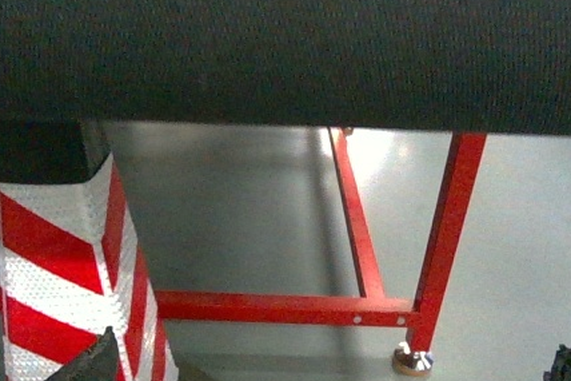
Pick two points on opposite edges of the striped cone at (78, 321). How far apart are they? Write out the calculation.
Physical size: about 19.8 cm
Opposite edges: (4, 338), (155, 304)
Size in the image = sqrt((155 - 4)^2 + (338 - 304)^2) = 155 px
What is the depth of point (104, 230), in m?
0.600
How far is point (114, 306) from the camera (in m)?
0.623
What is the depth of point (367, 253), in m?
1.122
